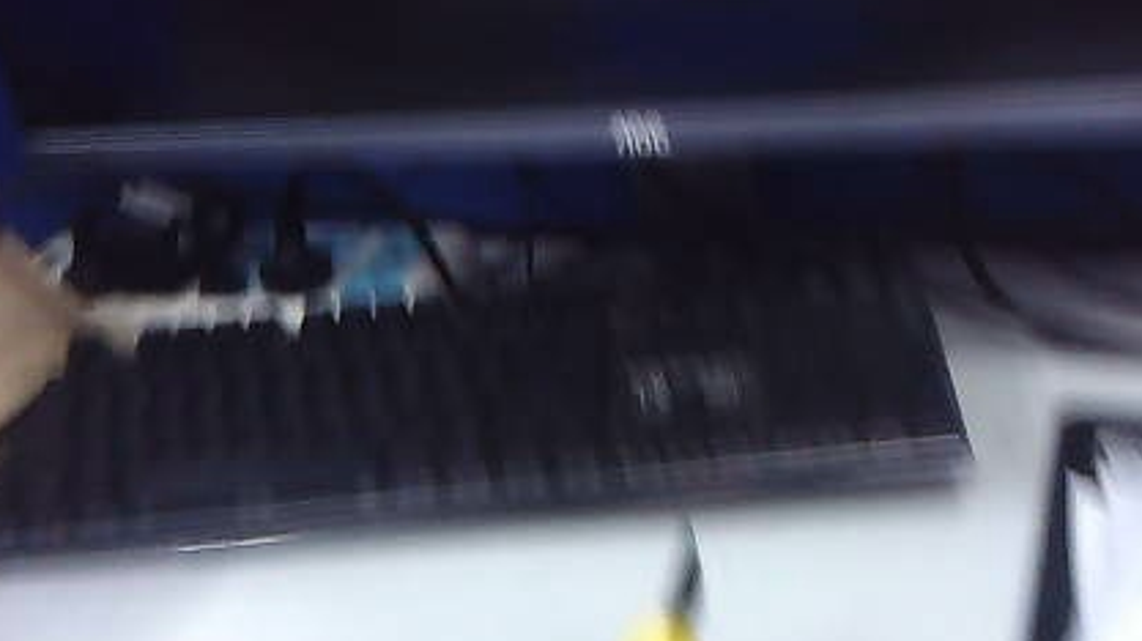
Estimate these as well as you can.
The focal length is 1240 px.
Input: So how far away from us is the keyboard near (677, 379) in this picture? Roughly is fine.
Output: approx. 53 cm
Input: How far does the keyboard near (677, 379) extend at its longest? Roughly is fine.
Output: approx. 42 cm
